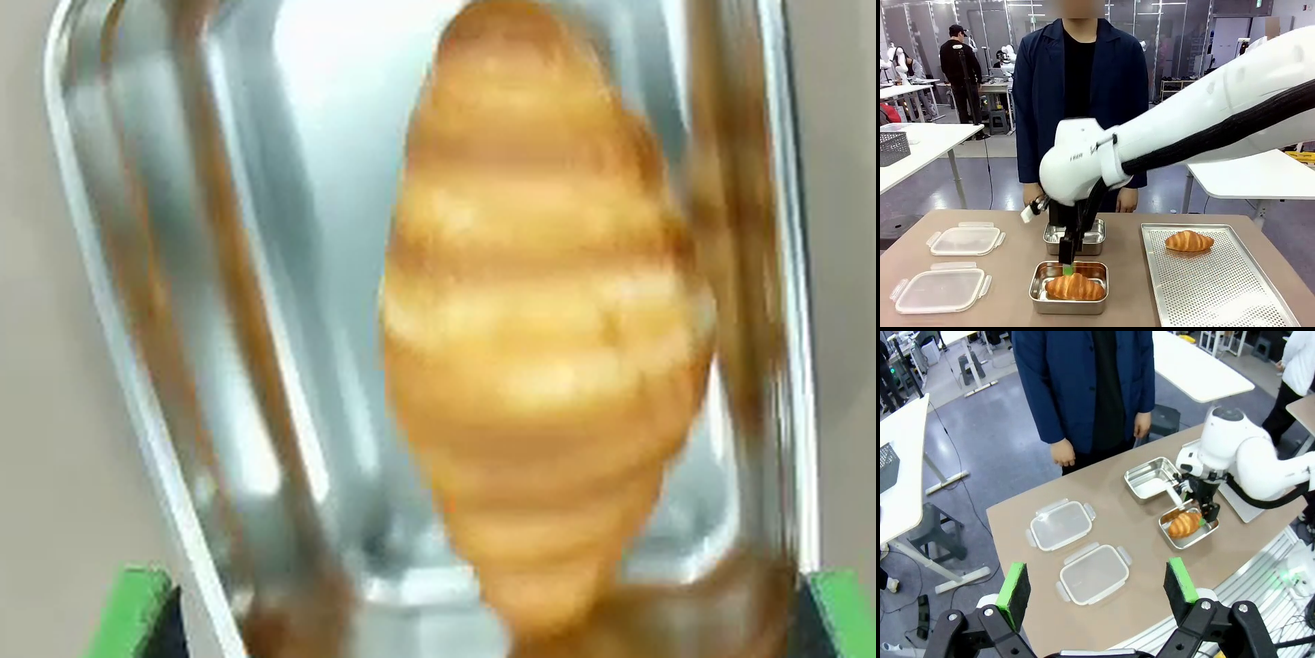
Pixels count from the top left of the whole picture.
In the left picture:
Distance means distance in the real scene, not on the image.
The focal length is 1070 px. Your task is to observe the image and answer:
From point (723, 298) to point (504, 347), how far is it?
0.060 metres

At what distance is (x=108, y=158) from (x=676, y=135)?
4.54 inches

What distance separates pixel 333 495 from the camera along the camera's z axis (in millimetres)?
266

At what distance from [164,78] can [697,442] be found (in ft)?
0.474

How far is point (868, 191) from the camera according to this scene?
0.223m

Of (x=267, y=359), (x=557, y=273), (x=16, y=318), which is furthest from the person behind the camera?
(x=16, y=318)

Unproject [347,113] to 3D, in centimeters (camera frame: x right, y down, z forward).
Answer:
(-2.0, -4.7, 23.1)

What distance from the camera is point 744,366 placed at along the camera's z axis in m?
0.230

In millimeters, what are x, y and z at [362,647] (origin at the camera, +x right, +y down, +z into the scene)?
(-19, 78, 255)

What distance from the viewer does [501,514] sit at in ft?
0.732

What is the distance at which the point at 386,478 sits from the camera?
0.867 feet

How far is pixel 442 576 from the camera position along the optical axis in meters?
0.266

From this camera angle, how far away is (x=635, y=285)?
19.8cm

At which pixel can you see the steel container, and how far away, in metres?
(146, 306), 0.208 metres

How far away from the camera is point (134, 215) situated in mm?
205

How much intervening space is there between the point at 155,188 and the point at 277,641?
0.108 metres

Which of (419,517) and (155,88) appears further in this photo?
(419,517)

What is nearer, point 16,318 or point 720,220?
point 720,220
